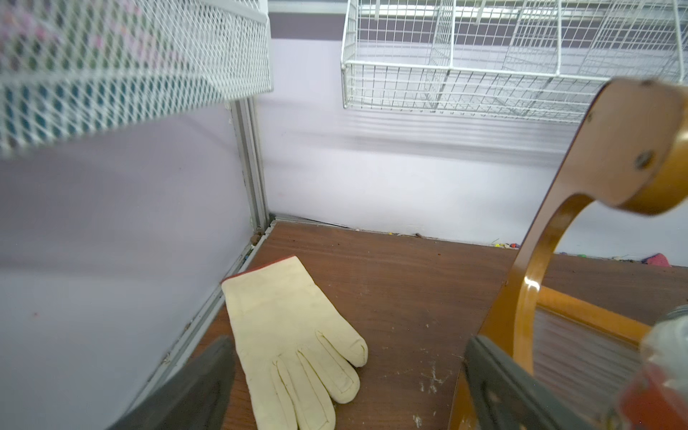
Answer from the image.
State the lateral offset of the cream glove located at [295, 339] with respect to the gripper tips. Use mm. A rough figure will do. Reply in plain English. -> Estimate: 67 millimetres to the left.
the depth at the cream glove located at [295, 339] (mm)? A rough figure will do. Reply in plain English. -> It's roughly 314 millimetres from the lens.
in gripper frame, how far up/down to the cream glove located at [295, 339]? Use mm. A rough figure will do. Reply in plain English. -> It's 192 millimetres down.
